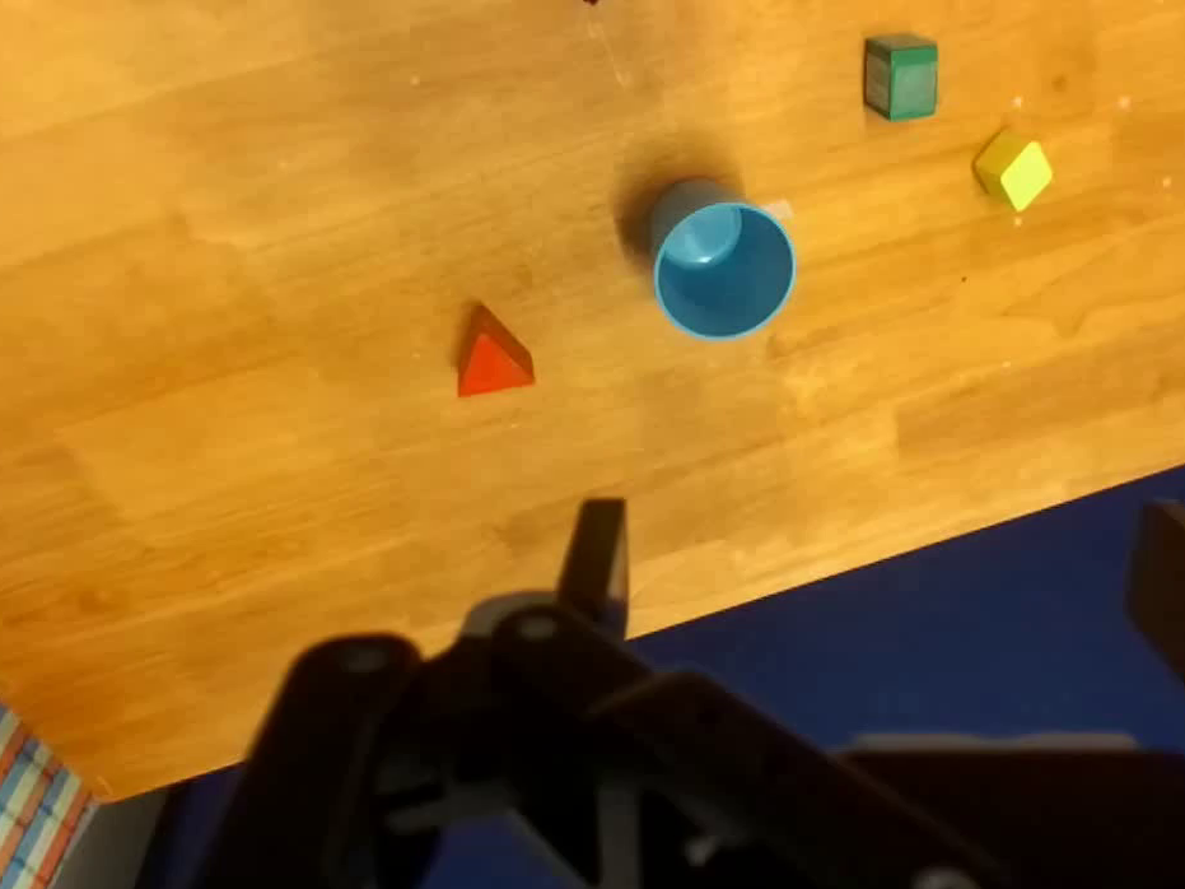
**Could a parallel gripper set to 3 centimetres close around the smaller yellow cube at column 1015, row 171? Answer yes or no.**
No

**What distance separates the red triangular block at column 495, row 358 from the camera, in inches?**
21.5 inches

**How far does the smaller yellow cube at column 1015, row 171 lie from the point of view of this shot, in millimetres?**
566 millimetres

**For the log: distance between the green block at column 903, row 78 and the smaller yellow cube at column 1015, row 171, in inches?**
4.0 inches

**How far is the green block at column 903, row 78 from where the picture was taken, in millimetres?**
513 millimetres

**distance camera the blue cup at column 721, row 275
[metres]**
0.576 metres

